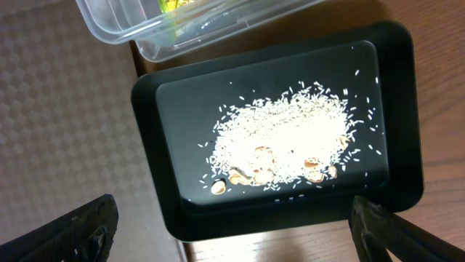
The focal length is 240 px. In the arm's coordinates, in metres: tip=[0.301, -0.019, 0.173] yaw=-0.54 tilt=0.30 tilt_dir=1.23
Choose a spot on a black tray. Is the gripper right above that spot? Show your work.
Black tray: pixel (179, 94)
Going straight down, the gripper lands at: (240, 138)
Error right in the picture ≈ -0.070 m
Error up in the picture ≈ 0.050 m
Picture right, in the arm's axes = (cos(yaw), sin(yaw)) = (cos(-0.54), sin(-0.54)) = (0.858, -0.514)
Picture up, in the arm's axes = (-sin(yaw), cos(yaw)) = (0.514, 0.858)
Move = error right × picture right + error up × picture up = -0.070 × (0.858, -0.514) + 0.050 × (0.514, 0.858) = (-0.034, 0.079) m
New position = tip + move = (0.301, -0.019) + (-0.034, 0.079) = (0.267, 0.060) m
Length of the move = √((-0.034)² + 0.079²) = 0.086 m
Lined up (within 0.02 m)? 0.086 ≥ 0.02, so no
